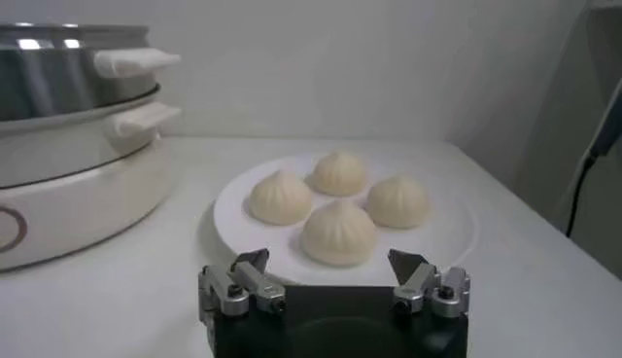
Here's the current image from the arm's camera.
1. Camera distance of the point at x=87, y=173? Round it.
31 centimetres
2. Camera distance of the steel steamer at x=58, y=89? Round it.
27 centimetres
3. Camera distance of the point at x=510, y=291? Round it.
30 centimetres
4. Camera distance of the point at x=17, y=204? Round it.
28 centimetres
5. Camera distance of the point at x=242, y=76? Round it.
61 centimetres
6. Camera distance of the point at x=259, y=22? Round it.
58 centimetres
